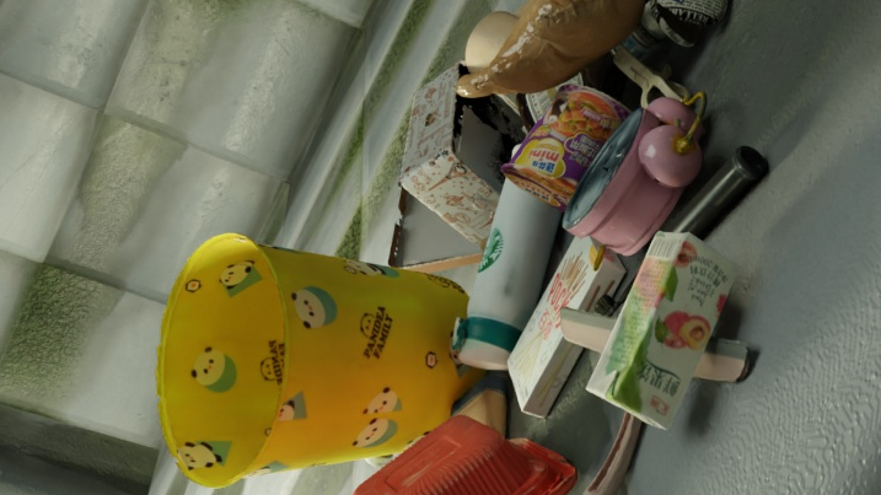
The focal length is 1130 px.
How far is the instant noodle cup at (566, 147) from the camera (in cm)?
103.1
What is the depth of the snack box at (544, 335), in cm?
100.1
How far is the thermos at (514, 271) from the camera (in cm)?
111.2
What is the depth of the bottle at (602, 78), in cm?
110.6
